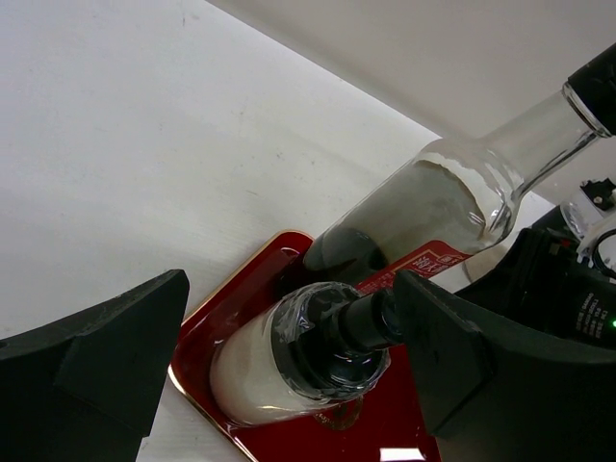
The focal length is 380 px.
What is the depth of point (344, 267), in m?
0.247
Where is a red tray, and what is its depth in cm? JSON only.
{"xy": [379, 428], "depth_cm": 29.9}
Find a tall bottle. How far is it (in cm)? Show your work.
Position in the image: (448, 206)
Endpoints: (436, 140), (492, 244)
Apparent size = √((492 - 436)² + (244 - 140)²) = 118 px
Real size ≈ 6.3 cm
Distance = focal length × real size / apparent size = 380 × 6.3 / 118 = 20.3 cm
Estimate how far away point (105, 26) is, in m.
0.354
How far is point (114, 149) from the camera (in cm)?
29.6
